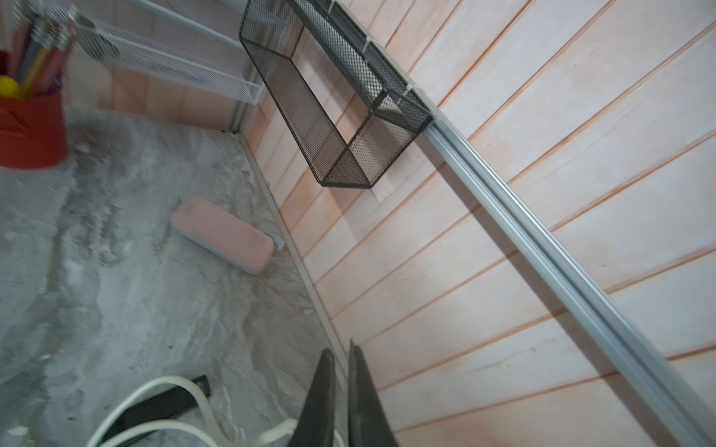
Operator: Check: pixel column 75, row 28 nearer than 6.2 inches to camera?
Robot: No.
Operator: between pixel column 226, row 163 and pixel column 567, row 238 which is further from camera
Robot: pixel column 226, row 163
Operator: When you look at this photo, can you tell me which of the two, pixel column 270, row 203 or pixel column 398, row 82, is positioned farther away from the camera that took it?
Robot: pixel column 270, row 203
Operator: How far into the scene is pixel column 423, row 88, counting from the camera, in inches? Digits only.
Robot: 15.2
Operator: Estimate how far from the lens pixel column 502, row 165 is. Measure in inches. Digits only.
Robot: 12.7
